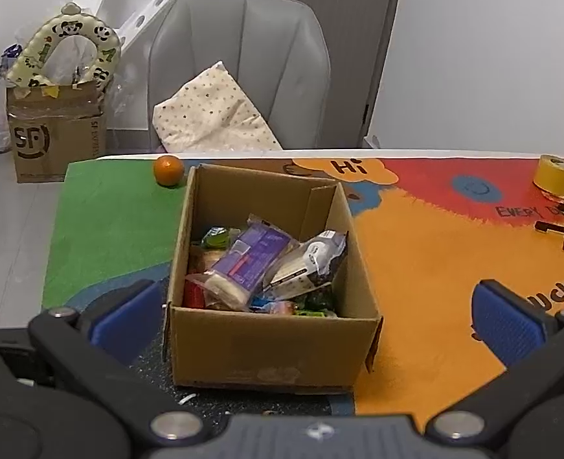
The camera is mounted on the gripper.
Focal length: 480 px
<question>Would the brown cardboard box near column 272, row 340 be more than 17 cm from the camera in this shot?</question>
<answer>Yes</answer>
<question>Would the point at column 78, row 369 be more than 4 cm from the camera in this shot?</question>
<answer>Yes</answer>
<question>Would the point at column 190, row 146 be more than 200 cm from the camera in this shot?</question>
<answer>No</answer>
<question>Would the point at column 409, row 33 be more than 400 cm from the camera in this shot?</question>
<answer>No</answer>
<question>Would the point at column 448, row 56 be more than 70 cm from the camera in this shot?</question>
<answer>Yes</answer>
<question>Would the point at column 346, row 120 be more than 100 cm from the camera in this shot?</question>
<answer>Yes</answer>
